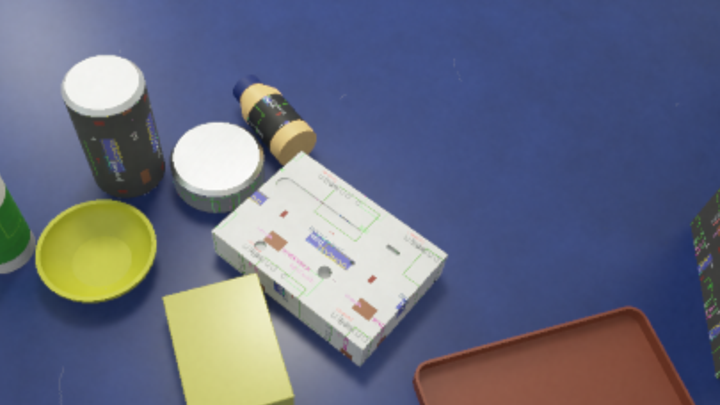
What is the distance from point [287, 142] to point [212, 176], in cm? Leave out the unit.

7.6

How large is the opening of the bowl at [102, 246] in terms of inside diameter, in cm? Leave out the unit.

9.2

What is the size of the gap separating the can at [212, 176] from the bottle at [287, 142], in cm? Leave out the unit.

0.8

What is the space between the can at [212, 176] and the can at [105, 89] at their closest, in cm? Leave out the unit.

0.9

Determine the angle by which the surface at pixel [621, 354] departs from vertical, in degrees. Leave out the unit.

90

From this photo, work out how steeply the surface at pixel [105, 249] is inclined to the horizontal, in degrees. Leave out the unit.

0

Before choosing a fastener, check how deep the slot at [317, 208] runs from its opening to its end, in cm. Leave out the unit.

0.3

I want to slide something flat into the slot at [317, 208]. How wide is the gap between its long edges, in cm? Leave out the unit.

1.7

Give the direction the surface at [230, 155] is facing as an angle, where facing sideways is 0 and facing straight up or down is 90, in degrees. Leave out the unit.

90

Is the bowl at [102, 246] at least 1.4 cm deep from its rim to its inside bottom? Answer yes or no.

yes

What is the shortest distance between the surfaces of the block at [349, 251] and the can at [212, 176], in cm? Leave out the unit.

1.2

